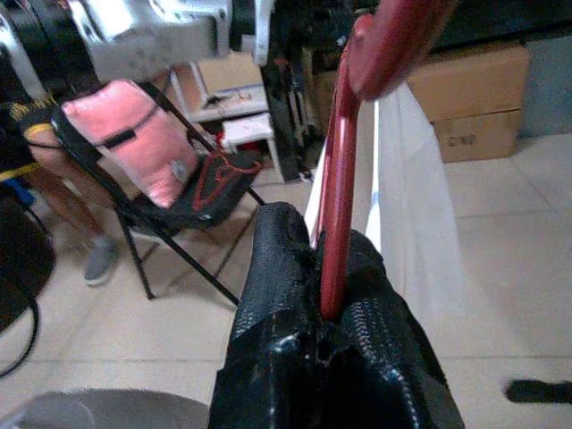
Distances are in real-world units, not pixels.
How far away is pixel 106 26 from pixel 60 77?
0.053 meters

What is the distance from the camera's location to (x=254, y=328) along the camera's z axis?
58 millimetres

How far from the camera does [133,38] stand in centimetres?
27.4

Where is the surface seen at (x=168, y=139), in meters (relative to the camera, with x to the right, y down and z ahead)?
(-0.336, -0.209, 1.027)

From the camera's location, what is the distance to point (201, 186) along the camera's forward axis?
41.98 inches

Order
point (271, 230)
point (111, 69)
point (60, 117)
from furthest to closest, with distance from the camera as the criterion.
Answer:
point (60, 117)
point (111, 69)
point (271, 230)

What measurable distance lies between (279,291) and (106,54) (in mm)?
286

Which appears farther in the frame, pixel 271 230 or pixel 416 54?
pixel 271 230

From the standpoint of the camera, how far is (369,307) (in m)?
0.061

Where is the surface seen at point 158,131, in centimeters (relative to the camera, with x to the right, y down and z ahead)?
(-35.7, -22.7, 100.5)

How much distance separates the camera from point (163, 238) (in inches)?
40.26

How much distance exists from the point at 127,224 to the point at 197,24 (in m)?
0.923

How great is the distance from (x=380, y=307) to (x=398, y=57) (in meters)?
0.040

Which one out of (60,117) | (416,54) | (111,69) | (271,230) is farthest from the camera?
(60,117)

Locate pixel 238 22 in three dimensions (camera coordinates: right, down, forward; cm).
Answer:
(-4.0, -16.0, 30.1)

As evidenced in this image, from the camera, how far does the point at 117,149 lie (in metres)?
0.948

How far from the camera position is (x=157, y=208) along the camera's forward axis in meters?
1.023

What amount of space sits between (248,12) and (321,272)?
0.290 meters

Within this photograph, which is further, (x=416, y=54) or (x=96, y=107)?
(x=96, y=107)

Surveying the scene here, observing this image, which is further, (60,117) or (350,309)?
(60,117)

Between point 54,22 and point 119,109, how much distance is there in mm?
768

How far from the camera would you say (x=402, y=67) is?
55 millimetres

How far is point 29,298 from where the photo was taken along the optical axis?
291 mm
